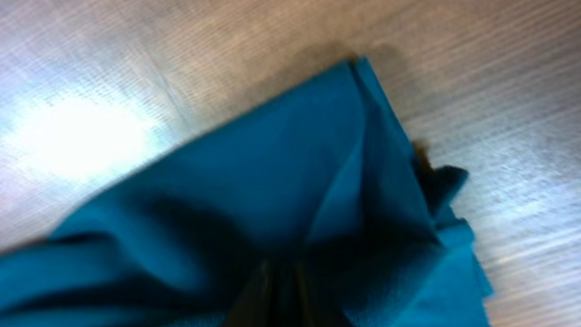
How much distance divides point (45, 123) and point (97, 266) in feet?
0.319

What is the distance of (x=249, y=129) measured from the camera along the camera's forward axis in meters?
0.168

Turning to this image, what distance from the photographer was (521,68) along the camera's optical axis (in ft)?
0.510

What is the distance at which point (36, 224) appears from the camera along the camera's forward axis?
211 mm

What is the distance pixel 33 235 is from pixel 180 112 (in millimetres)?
150

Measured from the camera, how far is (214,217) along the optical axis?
187 mm

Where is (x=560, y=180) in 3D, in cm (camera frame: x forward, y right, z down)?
(17.6, 15.9, 1.0)

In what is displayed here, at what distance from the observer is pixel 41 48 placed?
16.7 centimetres

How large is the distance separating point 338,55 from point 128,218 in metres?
0.158

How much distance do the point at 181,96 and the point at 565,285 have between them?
0.912 feet

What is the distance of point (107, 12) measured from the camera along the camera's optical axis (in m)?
0.158

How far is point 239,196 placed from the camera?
0.594ft

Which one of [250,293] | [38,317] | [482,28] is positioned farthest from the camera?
[38,317]

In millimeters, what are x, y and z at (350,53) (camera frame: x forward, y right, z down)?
(158, 32, -58)

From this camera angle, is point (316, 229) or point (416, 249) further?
point (316, 229)

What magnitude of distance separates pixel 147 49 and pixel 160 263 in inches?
5.10

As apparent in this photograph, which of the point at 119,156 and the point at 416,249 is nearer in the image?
the point at 416,249

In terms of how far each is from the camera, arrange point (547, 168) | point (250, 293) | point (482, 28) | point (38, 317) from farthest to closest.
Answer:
point (38, 317) → point (547, 168) → point (482, 28) → point (250, 293)

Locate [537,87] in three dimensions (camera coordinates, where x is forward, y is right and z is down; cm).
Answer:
(15.8, 13.1, -4.0)

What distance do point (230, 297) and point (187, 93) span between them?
134mm

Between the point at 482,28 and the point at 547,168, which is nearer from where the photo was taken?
the point at 482,28

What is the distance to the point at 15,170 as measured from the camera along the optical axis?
7.73 inches

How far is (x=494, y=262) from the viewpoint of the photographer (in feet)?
0.655
